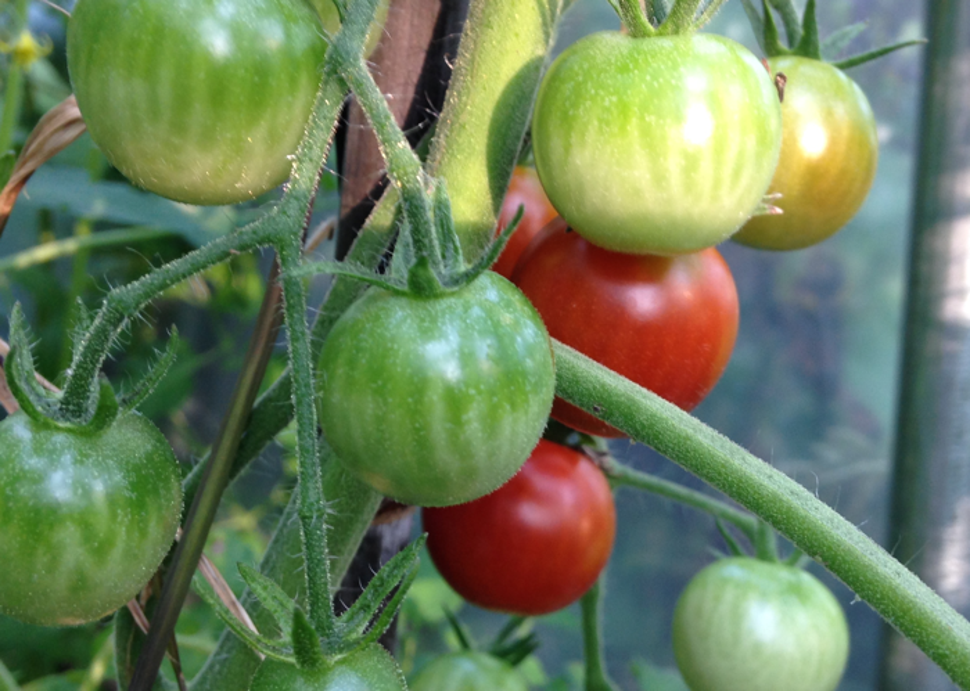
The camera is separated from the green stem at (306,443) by 177 millimeters.
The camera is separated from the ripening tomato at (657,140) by 198 millimeters.
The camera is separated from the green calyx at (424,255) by 174 millimeters.
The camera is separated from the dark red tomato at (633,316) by 250 millimeters.
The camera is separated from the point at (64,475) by 183 millimeters.
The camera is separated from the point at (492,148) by 213 millimeters.
